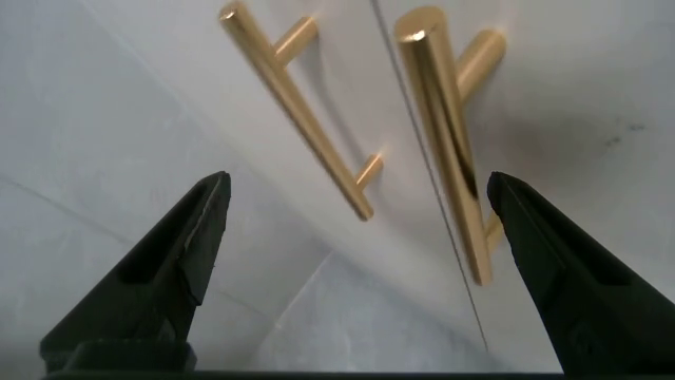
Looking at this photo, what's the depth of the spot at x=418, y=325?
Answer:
Somewhere near 72.2 cm.
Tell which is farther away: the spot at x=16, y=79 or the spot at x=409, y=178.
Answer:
It's the spot at x=16, y=79.
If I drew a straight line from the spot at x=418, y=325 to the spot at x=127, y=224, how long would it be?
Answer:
I'd say 57.8 cm.
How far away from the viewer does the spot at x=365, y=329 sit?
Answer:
The spot at x=365, y=329 sits about 76.1 cm away.
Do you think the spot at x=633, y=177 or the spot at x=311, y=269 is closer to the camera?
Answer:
The closer one is the spot at x=633, y=177.
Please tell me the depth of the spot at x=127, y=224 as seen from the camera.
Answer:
52.5 cm.
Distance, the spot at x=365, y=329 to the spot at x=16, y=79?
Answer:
That's roughly 71.2 cm.
